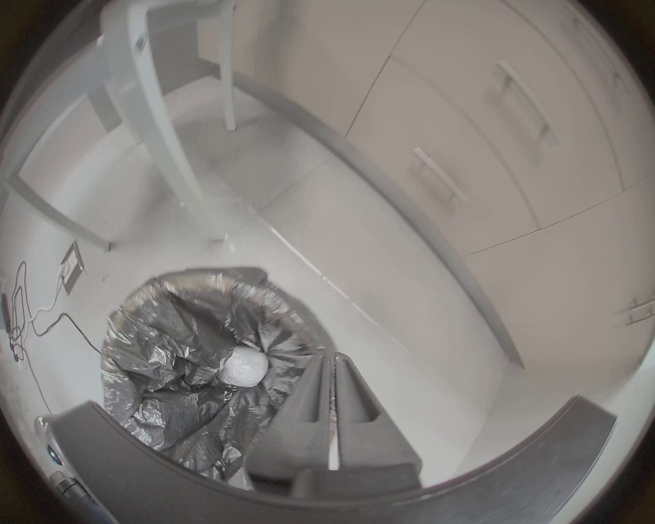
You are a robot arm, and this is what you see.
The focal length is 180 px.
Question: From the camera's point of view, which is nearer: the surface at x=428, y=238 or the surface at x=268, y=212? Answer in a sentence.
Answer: Of the surface at x=268, y=212 and the surface at x=428, y=238, the one nearer the lens is the surface at x=268, y=212.

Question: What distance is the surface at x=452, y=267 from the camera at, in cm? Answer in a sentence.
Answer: Looking through the camera, the surface at x=452, y=267 is about 54.9 centimetres away.

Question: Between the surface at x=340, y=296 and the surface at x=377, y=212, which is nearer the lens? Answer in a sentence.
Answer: Of the surface at x=377, y=212 and the surface at x=340, y=296, nearest the camera position is the surface at x=340, y=296.

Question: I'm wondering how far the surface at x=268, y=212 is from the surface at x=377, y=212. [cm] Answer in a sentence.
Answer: The actual distance between the surface at x=377, y=212 and the surface at x=268, y=212 is close to 31.1 centimetres.

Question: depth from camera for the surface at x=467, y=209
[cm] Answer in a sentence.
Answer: Along the camera's viewing axis, the surface at x=467, y=209 is 33.1 centimetres out.

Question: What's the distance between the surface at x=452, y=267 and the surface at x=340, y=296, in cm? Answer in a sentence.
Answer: Measured point to point, the surface at x=452, y=267 and the surface at x=340, y=296 are 43.9 centimetres apart.

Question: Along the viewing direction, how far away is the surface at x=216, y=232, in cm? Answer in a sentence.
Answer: The surface at x=216, y=232 lies at roughly 32.3 centimetres from the camera.

